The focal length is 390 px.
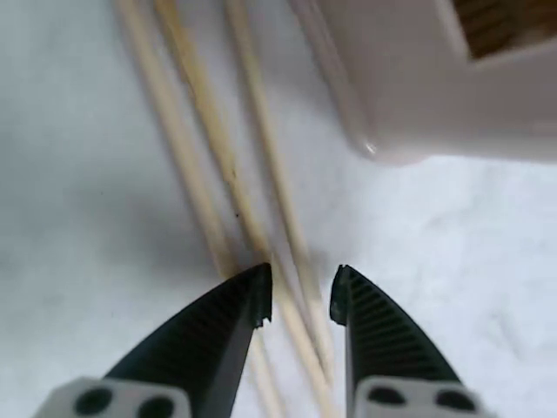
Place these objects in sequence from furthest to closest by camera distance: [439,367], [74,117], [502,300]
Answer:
1. [502,300]
2. [74,117]
3. [439,367]

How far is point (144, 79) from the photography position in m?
0.13

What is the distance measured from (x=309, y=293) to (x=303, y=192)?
0.04 meters

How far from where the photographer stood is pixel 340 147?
0.15m

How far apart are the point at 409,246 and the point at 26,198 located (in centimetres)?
14.4

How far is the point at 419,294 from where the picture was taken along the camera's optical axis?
17.0 centimetres

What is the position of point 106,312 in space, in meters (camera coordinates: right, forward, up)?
(-0.066, 0.145, -0.038)

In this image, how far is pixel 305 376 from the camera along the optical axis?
0.16m

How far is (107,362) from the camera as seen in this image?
0.14m

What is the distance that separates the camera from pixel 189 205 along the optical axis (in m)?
0.14

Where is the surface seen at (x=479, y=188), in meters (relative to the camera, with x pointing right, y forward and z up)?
(0.082, 0.167, 0.009)

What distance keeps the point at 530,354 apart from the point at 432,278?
72 millimetres

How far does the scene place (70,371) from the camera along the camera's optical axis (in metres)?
0.14

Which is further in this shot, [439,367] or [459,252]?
[459,252]

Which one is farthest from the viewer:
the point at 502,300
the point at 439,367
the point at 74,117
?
the point at 502,300

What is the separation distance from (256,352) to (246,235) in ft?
0.14

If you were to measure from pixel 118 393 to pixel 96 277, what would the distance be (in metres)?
0.08

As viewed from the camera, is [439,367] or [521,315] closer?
[439,367]

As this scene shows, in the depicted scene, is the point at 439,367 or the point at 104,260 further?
the point at 104,260

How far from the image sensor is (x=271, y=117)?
14.3cm

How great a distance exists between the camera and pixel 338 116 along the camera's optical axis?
14.9 cm

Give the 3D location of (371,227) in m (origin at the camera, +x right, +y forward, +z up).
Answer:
(0.034, 0.160, -0.008)

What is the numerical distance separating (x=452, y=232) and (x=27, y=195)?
163mm
